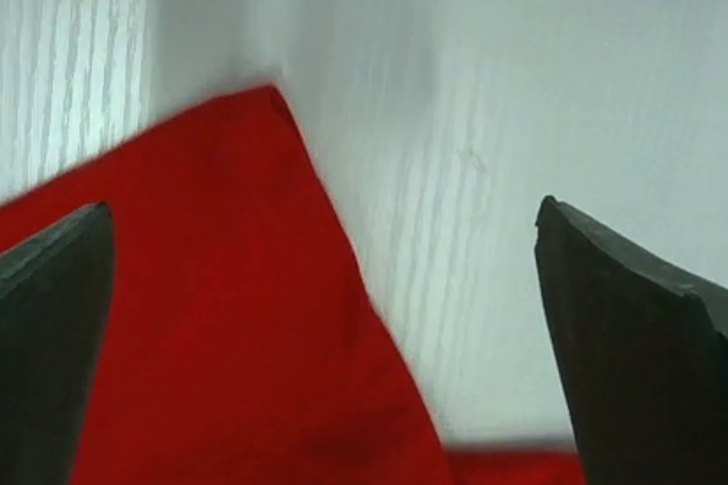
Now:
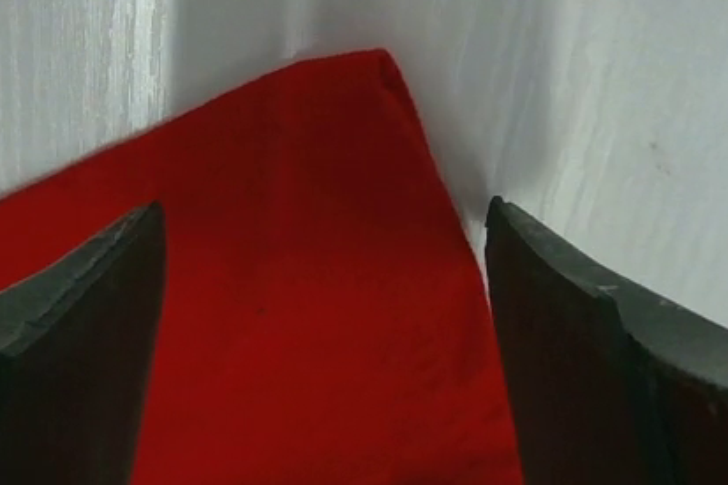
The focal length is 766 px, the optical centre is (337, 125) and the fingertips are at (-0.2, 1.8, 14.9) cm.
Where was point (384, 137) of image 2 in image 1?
[278, 153]
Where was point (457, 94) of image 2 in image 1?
[331, 118]
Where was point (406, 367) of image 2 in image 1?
[306, 346]
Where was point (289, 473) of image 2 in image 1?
[212, 447]
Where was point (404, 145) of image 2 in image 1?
[294, 161]
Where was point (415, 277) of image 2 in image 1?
[307, 270]
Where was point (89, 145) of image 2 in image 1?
[51, 170]
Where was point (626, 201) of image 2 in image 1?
[458, 197]
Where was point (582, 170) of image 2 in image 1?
[425, 174]
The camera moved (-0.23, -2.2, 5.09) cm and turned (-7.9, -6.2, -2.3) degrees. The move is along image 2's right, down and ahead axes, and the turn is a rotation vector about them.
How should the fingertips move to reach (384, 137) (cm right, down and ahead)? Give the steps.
Match in image 1: (278, 153)
Lens distortion: small
Without the rotation = (278, 153) rotated by (7.9, 6.2, 2.3) degrees = (362, 46)
Parallax in y = 46 - 137 = -91 px
Pixels from centre = 46 - 125 = -79 px
Depth = (focal length * move down - pixels from centre * move ahead) / parallax = (766 * (-2.2) - (-79) * 5.09) / (-91) = (-1685.2 - (-402.11)) / (-91) = -1283.09 / (-91) = 14.1 cm
Right of the camera = (x - centre x) * depth / focal length = (384 - 337) * 14.1 / 766 = 0.9 cm
Down from the camera = (y - centre y) * depth / focal length = (137 - 125) * 14.1 / 766 = 0.2 cm
Offset = (right, down, depth) - fingertips = (0.9, 0.2, 14.1) - (-0.2, 1.8, 14.9) = (1.1, -1.6, -0.8) cm
Between the fingers? maybe
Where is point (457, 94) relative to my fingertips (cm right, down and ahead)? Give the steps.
Match in image 1: (331, 118)
Lens distortion: small
Without the rotation = (331, 118) rotated by (7.9, 6.2, 2.3) degrees = (417, 13)
Parallax in y = 13 - 94 = -81 px
Pixels from centre = 13 - 125 = -112 px
Depth = (focal length * move down - pixels from centre * move ahead) / parallax = (766 * (-2.2) - (-112) * 5.09) / (-81) = (-1685.2 - (-570.08)) / (-81) = -1115.12 / (-81) = 13.8 cm
Right of the camera = (x - centre x) * depth / focal length = (457 - 337) * 13.8 / 766 = 2.2 cm
Down from the camera = (y - centre y) * depth / focal length = (94 - 125) * 13.8 / 766 = -0.6 cm
Offset = (right, down, depth) - fingertips = (2.2, -0.6, 13.8) - (-0.2, 1.8, 14.9) = (2.4, -2.4, -1.1) cm
Between the fingers? no
